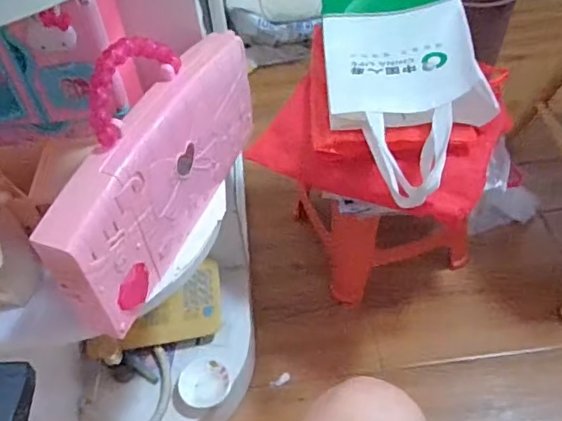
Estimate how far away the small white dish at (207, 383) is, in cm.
79.2
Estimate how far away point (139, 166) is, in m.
0.512
